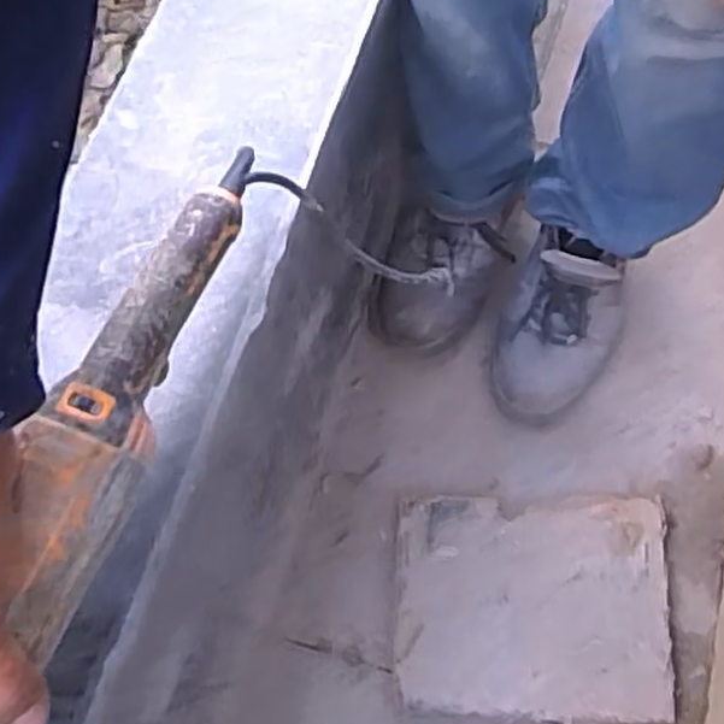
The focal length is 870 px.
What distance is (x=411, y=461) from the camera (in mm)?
862

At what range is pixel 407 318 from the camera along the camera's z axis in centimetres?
87.8

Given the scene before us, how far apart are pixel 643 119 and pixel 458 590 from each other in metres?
0.443

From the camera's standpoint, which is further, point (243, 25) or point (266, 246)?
point (243, 25)

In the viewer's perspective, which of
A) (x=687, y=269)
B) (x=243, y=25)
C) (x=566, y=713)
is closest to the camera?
(x=243, y=25)

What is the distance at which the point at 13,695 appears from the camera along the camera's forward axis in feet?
1.222

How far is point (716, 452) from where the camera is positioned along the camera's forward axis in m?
0.847

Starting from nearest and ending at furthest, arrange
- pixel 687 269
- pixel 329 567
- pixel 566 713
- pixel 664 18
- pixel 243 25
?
pixel 664 18
pixel 243 25
pixel 566 713
pixel 329 567
pixel 687 269

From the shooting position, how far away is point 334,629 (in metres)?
0.815

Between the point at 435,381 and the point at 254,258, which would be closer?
the point at 254,258

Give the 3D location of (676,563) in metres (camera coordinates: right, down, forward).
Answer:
(0.295, 0.188, 0.809)

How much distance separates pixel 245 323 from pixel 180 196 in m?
0.106

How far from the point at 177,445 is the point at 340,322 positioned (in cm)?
29.5

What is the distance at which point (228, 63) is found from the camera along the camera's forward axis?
0.598 meters

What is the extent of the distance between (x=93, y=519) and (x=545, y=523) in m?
0.504

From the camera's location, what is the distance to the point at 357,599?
821 mm

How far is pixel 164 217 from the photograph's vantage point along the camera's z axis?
564 millimetres

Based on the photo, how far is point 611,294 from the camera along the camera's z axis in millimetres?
878

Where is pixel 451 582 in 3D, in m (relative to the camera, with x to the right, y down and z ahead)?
(0.082, 0.201, 0.803)

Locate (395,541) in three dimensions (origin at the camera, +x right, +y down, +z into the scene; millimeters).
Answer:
(32, 169, 830)

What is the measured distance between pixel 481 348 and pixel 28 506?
0.590m

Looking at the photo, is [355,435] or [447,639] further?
[355,435]

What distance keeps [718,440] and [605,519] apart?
0.500ft
